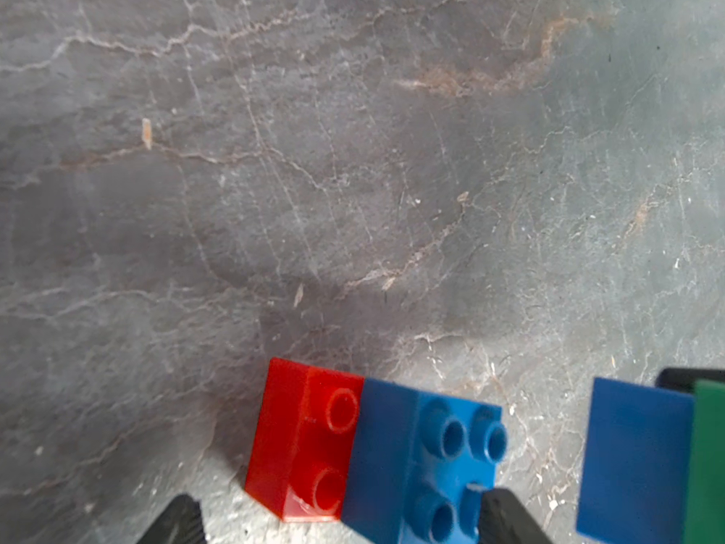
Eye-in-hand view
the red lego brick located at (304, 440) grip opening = 2.4 cm
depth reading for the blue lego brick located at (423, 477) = 10.5 cm
